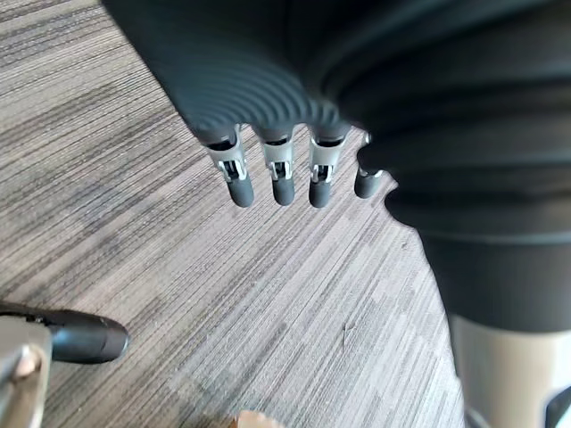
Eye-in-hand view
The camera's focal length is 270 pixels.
So how far away from us is the spot at pixel (128, 176) in this picture? Say it as you would aloud.
Answer: forty-eight centimetres
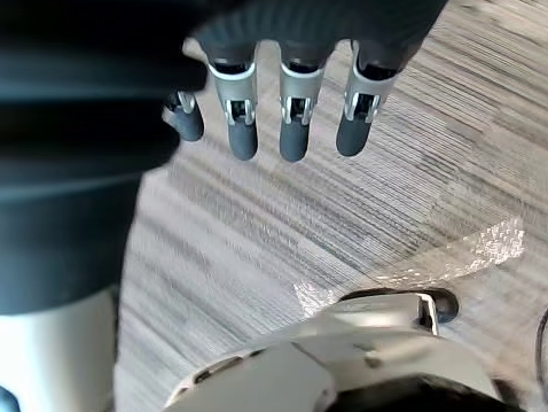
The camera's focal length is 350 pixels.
So how far away from us is the spot at pixel (186, 289) in this picture? Say it as you would aloud.
Answer: sixty-six centimetres
